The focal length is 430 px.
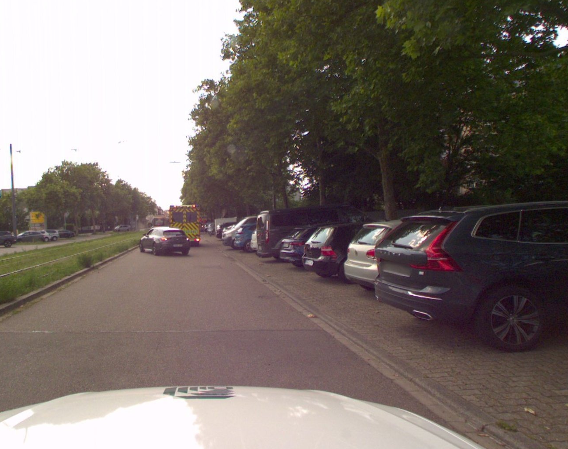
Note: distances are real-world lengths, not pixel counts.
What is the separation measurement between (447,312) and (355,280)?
3.66 meters

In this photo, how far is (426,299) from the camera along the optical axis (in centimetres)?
547

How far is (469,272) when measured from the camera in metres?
5.33

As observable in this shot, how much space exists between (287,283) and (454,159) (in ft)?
68.8

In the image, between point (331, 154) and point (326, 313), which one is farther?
point (331, 154)

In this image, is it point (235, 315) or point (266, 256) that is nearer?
point (235, 315)

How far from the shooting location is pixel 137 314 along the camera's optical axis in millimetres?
6922

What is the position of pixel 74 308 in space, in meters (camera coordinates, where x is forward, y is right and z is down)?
(7.33, -3.93, 1.55)

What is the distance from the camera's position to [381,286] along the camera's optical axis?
6276 millimetres

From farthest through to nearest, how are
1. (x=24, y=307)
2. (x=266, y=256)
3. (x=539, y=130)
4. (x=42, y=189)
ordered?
(x=42, y=189)
(x=539, y=130)
(x=266, y=256)
(x=24, y=307)

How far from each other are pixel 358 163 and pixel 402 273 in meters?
29.9

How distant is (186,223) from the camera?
29.1 metres

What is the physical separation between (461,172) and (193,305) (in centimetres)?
2612

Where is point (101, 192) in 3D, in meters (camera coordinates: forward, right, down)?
(72.55, -33.51, -5.81)

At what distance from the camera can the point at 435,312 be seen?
543cm

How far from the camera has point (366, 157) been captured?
2931cm

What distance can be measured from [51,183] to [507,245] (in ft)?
198

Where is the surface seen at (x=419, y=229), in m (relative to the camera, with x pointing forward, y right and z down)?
(5.57, 1.53, 0.06)

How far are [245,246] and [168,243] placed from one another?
14.1ft

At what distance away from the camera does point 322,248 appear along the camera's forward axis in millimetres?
10828

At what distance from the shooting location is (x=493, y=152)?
1037 inches

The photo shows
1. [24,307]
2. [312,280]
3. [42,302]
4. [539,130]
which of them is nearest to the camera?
[24,307]

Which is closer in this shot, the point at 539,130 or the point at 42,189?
the point at 539,130
